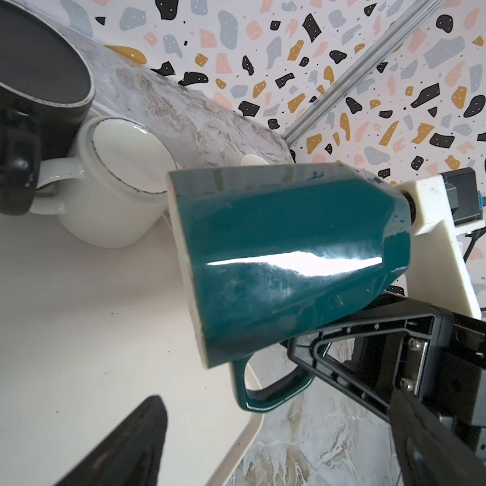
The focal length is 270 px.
Going sideways from the right border of the picture to the black mug located at (6, 84), would the path cross the white mug located at (116, 201)'s horizontal position?
Answer:
yes
Spin the picture half a turn in its own plane. Which side of the white mug located at (116, 201) is the black mug located at (6, 84) on then, right or left?
Answer:
right
